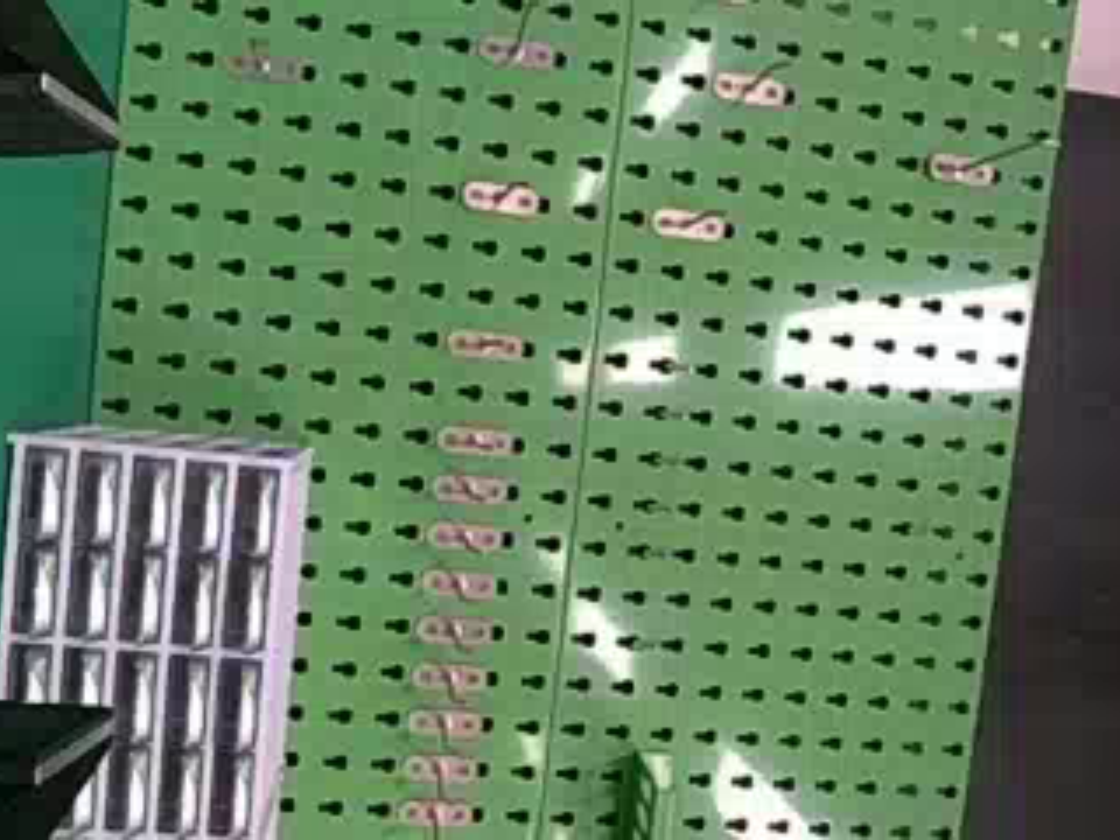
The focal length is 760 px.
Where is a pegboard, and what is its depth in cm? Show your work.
Pixel: (740, 393)
Opposite edges: (103, 418), (1013, 418)
Span in pixels = 1013 - 103 = 910 px
True span ≈ 97.4 cm
Distance from the camera = focal length · true span / span in pixels = 760 · 97.4 / 910 = 81.3 cm
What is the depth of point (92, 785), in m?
0.61
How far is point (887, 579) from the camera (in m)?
0.84
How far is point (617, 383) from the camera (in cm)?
79.3
